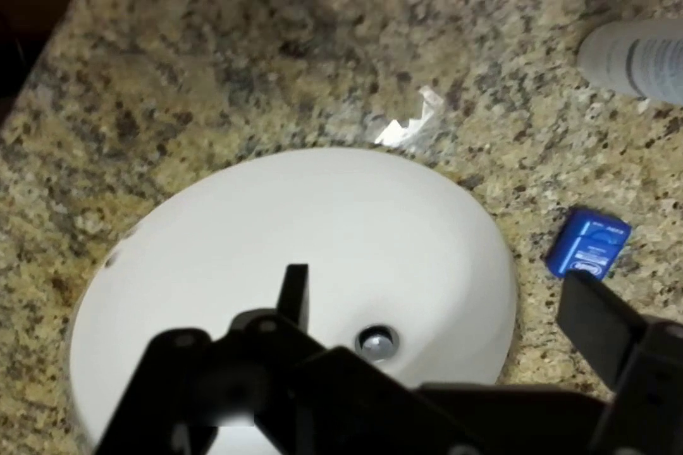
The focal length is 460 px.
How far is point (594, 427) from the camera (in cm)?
8.5
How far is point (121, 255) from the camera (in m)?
0.337
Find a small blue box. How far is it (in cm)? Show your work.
Position in the image: (594, 236)
Endpoints: (561, 233), (613, 261)
Span in pixels = √((613 - 561)² + (261 - 233)²) = 59 px
Physical span ≈ 4.2 cm
Distance from the camera = focal length · physical span / span in pixels = 460 · 4.2 / 59 = 32.7 cm
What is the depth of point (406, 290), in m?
0.497
